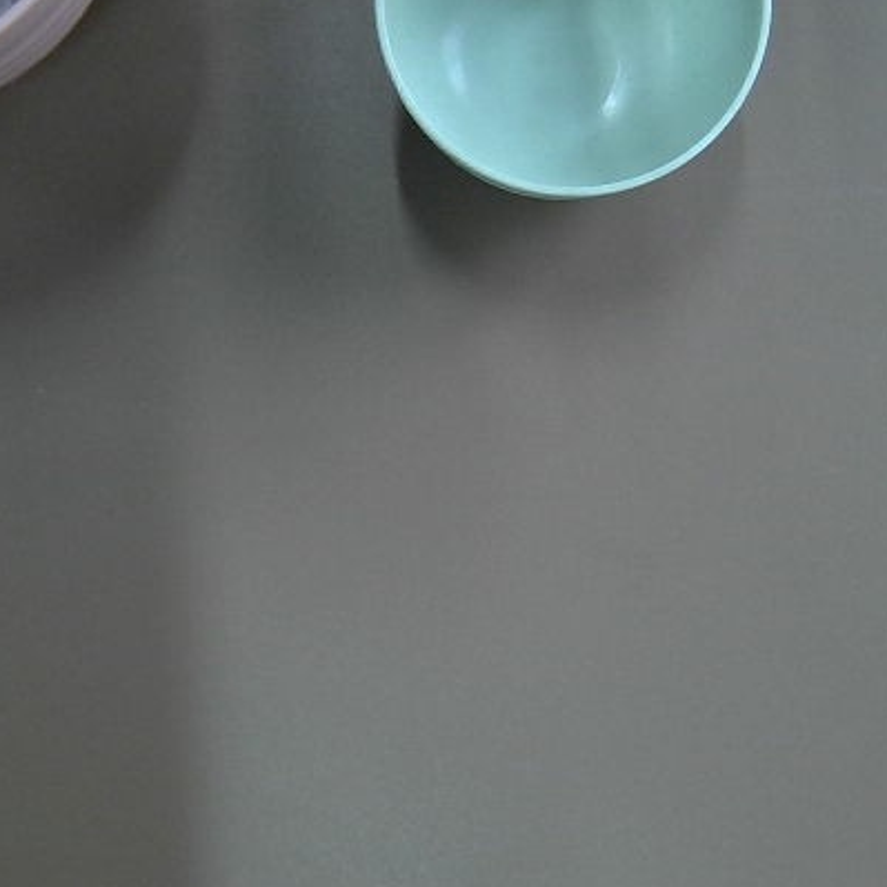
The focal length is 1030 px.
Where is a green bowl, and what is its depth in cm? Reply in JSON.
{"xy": [572, 56], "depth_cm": 40.0}
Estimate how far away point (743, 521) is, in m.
0.406
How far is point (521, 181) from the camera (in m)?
0.353
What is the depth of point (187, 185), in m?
0.402
